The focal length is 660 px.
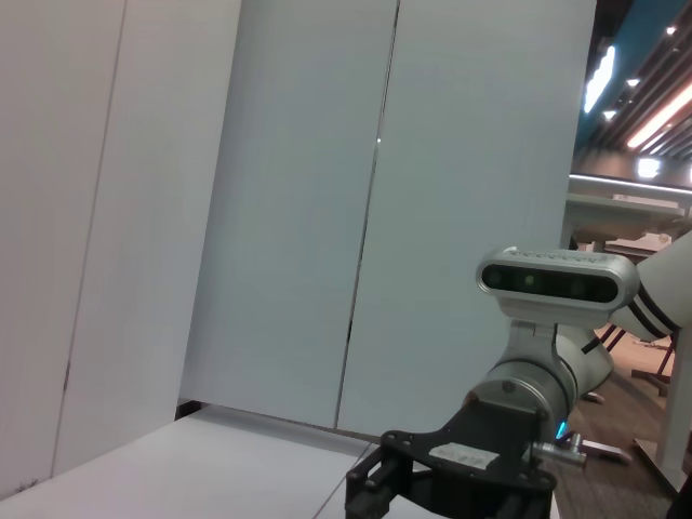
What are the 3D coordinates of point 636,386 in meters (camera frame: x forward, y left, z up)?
(5.900, -2.638, -1.103)

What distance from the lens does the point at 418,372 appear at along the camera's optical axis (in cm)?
126.9

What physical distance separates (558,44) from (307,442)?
0.884 m

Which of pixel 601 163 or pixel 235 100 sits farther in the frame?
pixel 601 163

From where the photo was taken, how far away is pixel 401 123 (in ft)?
4.132

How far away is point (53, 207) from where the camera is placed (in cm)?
89.5

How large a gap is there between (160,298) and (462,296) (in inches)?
22.00

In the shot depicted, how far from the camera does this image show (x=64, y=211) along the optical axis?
915 mm

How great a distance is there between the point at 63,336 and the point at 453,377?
2.268 ft

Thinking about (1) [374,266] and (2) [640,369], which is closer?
(1) [374,266]

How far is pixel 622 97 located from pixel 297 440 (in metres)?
5.633

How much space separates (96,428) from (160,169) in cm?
44.2

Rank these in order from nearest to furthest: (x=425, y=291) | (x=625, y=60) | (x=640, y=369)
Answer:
(x=425, y=291)
(x=625, y=60)
(x=640, y=369)

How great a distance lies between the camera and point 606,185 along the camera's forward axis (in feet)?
21.050

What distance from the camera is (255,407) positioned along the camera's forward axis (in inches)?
53.38

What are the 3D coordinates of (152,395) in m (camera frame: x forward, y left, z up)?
(1.238, 0.347, -0.249)

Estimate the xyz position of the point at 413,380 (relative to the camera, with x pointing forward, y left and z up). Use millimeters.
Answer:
(1273, -144, -228)

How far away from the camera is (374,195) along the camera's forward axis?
1.278 m

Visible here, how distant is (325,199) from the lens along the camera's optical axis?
130.0 cm

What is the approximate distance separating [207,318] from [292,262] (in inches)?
8.67

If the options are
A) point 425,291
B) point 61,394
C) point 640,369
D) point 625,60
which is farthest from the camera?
point 640,369

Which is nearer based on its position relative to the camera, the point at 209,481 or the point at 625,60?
the point at 209,481

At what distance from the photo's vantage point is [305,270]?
1316 mm
